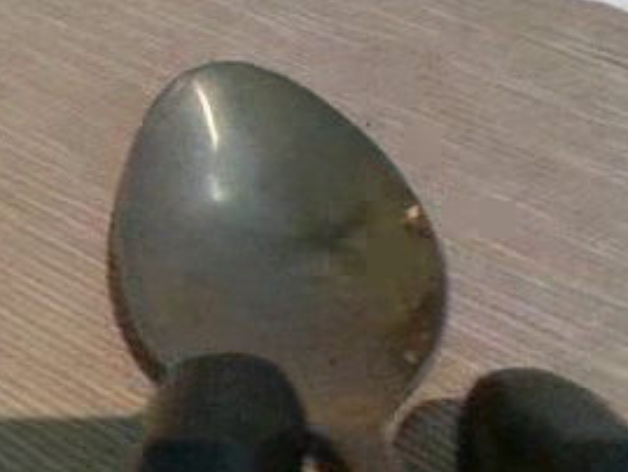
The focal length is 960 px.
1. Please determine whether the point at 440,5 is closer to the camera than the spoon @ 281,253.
nope
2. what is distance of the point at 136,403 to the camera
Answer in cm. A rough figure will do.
12 cm
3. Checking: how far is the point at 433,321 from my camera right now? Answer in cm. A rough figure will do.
13 cm
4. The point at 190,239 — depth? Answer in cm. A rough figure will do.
14 cm
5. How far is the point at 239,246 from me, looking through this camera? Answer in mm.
138 mm
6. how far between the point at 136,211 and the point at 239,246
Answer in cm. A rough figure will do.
2 cm
